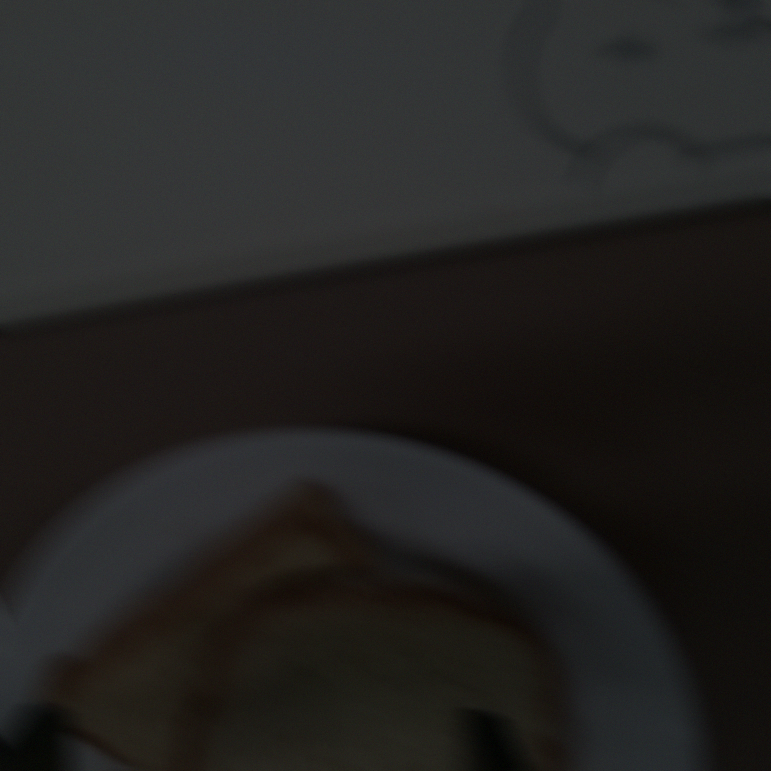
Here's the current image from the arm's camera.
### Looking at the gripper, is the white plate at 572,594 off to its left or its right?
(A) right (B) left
A

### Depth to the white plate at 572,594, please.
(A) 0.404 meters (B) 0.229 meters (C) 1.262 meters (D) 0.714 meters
B

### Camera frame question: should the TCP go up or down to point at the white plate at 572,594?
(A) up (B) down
A

